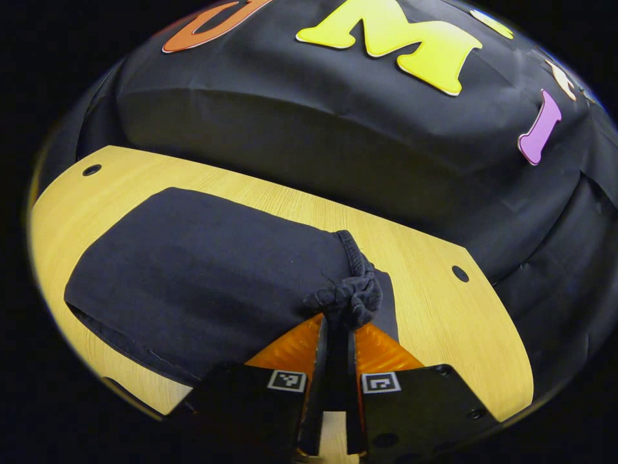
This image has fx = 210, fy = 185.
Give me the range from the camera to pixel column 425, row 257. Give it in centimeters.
35.6 centimeters.
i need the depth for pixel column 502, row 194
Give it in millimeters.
343 millimeters.
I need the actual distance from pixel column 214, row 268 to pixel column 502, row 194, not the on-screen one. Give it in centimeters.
61.7 centimeters.
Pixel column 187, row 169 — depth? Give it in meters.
0.342 meters.
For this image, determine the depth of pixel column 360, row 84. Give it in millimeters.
264 millimeters.
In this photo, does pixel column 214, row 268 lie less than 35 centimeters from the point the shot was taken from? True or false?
True.
